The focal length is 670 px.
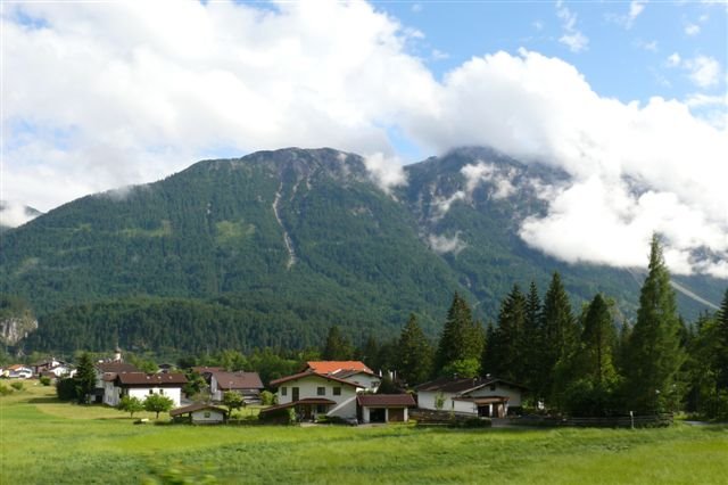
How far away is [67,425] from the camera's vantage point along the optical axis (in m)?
65.6

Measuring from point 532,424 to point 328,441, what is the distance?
61.9 ft

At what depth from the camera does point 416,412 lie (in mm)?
76375

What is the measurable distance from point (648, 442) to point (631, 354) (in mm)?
12318

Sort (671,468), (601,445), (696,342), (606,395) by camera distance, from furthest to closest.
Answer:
(696,342), (606,395), (601,445), (671,468)

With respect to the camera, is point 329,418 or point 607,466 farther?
point 329,418

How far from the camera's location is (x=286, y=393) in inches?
2943

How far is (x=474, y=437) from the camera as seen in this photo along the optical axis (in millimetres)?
46938

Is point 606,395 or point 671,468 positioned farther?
point 606,395

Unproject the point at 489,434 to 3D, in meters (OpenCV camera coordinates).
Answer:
(9.36, 14.27, 49.53)

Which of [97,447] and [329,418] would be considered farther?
[329,418]

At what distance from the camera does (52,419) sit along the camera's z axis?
7350cm

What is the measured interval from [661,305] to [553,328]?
1800 centimetres

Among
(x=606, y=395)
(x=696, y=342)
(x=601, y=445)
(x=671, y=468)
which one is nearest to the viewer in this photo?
(x=671, y=468)

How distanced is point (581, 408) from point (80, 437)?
41.1 meters

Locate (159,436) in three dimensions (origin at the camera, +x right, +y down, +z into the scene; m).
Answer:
(-16.33, 15.51, 53.19)

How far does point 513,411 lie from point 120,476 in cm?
5008

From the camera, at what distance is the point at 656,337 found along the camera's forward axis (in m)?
52.7

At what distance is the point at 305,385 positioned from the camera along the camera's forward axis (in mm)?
74625

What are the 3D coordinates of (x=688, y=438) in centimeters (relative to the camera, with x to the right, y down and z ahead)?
(2077, 1255, 4253)

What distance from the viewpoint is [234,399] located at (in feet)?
262

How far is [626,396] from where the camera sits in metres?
53.3

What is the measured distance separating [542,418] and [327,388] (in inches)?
1020
